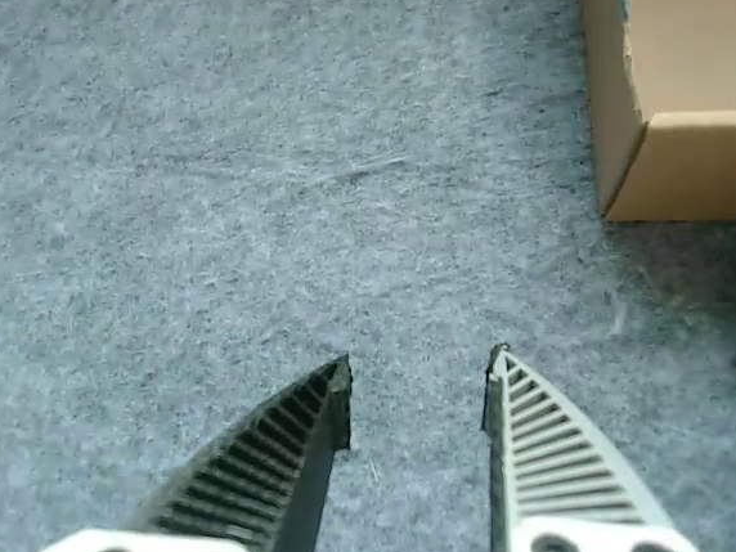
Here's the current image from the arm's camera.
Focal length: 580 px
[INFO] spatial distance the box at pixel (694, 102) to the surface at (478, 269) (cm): 9.0
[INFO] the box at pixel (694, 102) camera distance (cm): 18.9
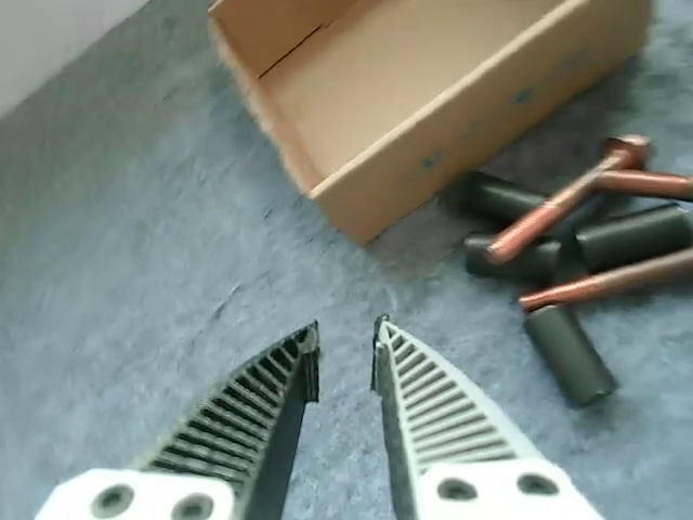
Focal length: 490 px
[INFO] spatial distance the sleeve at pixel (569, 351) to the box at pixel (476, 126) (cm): 9.4
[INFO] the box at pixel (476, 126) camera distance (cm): 20.0
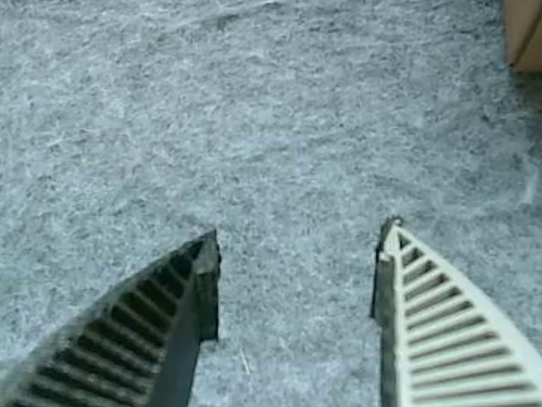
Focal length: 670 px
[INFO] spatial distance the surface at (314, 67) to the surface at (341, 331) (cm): 7.4
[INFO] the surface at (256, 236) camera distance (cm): 18.2
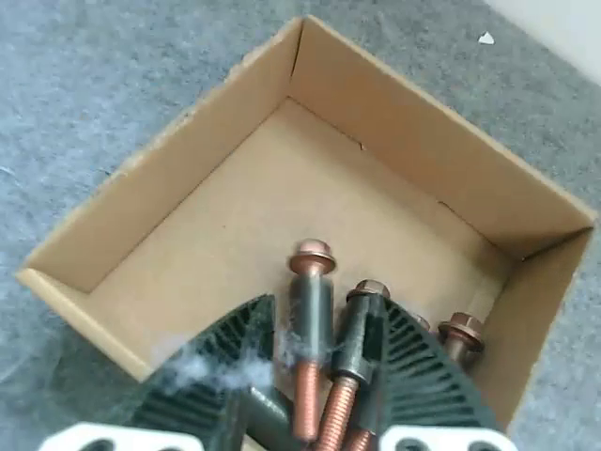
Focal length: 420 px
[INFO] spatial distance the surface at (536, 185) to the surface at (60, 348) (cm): 20.4
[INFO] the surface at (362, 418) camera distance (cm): 16.1
